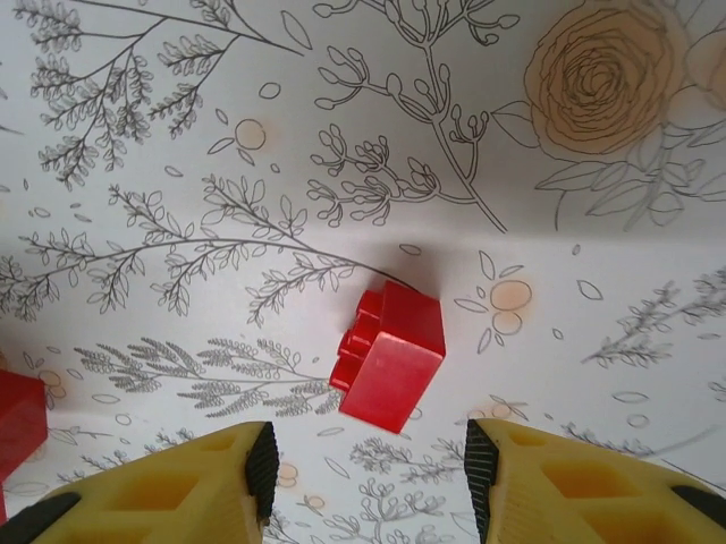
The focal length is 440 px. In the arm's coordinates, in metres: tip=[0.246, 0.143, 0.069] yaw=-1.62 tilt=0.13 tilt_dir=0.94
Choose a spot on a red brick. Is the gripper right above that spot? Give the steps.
Red brick: at (391, 357)
Where the gripper would land: (380, 367)
Gap right in the picture ≈ 0.003 m
Gap up in the picture ≈ 0.003 m
Picture right, in the arm's axes = (cos(yaw), sin(yaw)) = (cos(-1.62), sin(-1.62)) = (-0.049, -0.999)
Picture up, in the arm's axes = (-sin(yaw), cos(yaw)) = (0.999, -0.049)
Move = gap right × picture right + gap up × picture up = 0.003 × (-0.049, -0.999) + 0.003 × (0.999, -0.049) = (0.003, -0.003) m
Goal = tip + move = (0.246, 0.143) + (0.003, -0.003) = (0.249, 0.140) m
Distance to move = √(0.003² + (-0.003)²) = 0.004 m
Lined up (within 0.02 m)? 0.004 < 0.02, so yes
